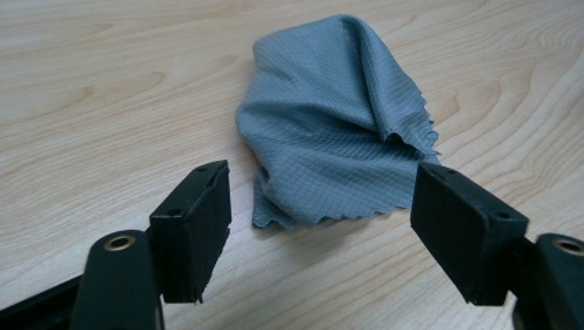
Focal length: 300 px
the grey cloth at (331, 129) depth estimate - 6.5 inches.
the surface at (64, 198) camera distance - 5.5 inches.
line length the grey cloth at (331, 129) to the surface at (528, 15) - 12.1 inches.
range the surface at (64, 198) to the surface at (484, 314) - 7.9 inches.
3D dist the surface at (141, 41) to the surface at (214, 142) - 4.1 inches.
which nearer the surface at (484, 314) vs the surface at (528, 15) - The surface at (484, 314).
